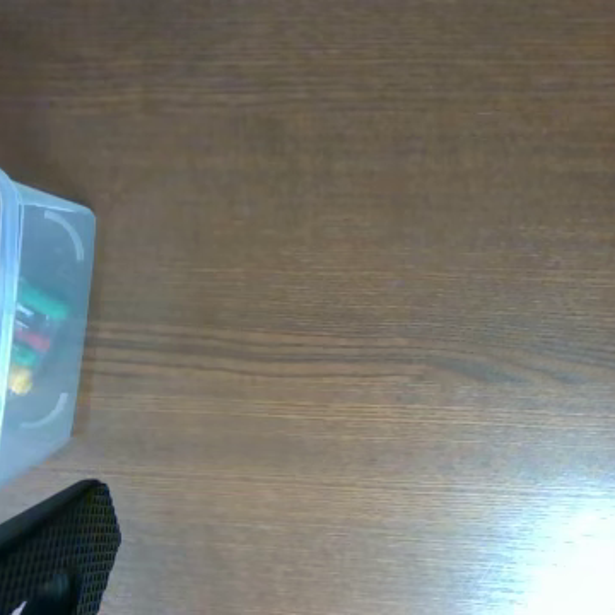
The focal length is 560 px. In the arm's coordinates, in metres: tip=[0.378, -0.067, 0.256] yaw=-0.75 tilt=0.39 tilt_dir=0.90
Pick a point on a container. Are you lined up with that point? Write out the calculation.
Container: at (38, 325)
Going straight down, the gripper lands at: (387, 342)
Offset right in the image: about -0.201 m
Offset up in the image: about 0.012 m
Image right, in the arm's axes = (cos(yaw), sin(yaw)) = (cos(-0.75), sin(-0.75)) = (0.732, -0.682)
Image up, in the arm's axes = (-sin(yaw), cos(yaw)) = (0.682, 0.732)
Move = offset right * image right + offset up * image up = -0.201 * (0.732, -0.682) + 0.012 * (0.682, 0.732) = (-0.139, 0.146) m
New position = tip + move = (0.378, -0.067) + (-0.139, 0.146) = (0.239, 0.079) m
Distance to move = sqrt((-0.139)^2 + 0.146^2) = 0.202 m
Lined up (within 0.02 m)? 0.202 >= 0.02, so no
